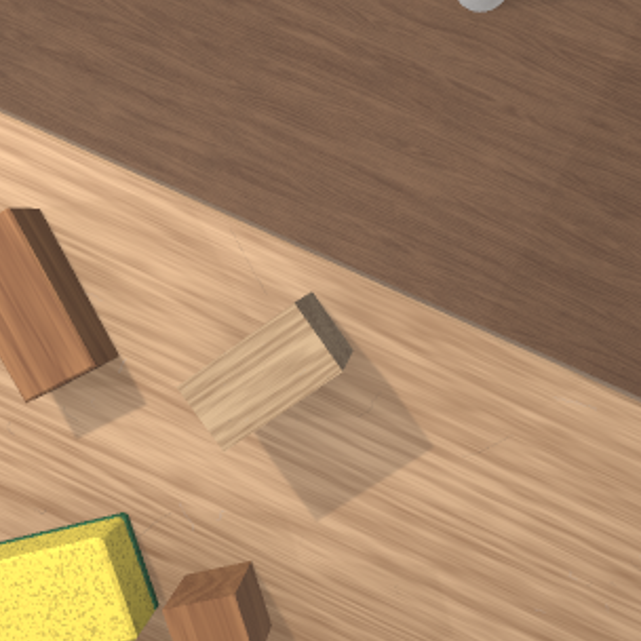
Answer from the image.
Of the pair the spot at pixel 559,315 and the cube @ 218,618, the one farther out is the spot at pixel 559,315.
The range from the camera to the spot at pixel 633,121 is 123.6 centimetres.
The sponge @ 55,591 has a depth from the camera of 36.9 centimetres.
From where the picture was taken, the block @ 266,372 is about 32.1 centimetres away.
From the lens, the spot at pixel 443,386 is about 36.9 centimetres away.
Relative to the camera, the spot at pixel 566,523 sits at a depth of 37.0 centimetres.
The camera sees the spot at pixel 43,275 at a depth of 35.4 centimetres.
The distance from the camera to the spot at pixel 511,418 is 36.7 centimetres.
